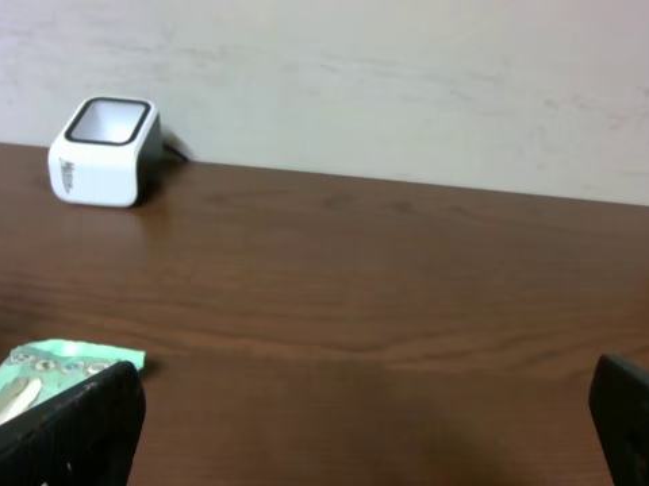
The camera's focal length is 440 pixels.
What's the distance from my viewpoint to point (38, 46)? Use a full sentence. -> Seen from the camera, point (38, 46) lies at a depth of 21.8in.
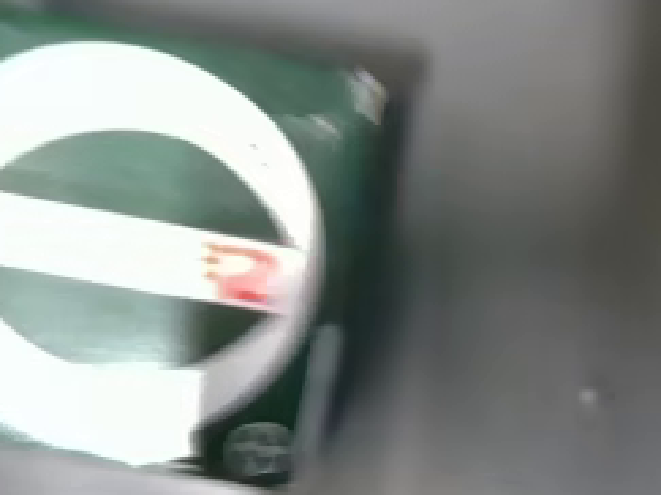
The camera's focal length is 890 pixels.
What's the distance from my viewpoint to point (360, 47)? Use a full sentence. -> Seen from the camera, point (360, 47) lies at a depth of 6.1in.
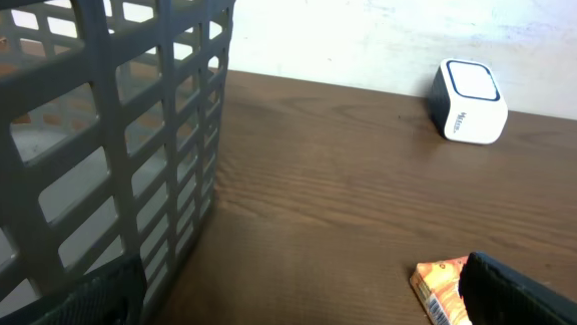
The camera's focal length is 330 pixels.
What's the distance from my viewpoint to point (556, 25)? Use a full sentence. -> Seen from the camera, point (556, 25) lies at a depth of 20.1in.
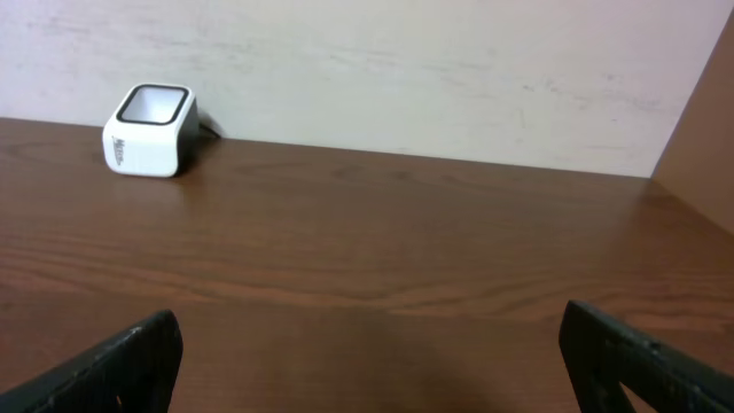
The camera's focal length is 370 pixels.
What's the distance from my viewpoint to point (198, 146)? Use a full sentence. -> Seen from the camera, point (198, 146) lies at a depth of 22.4in.
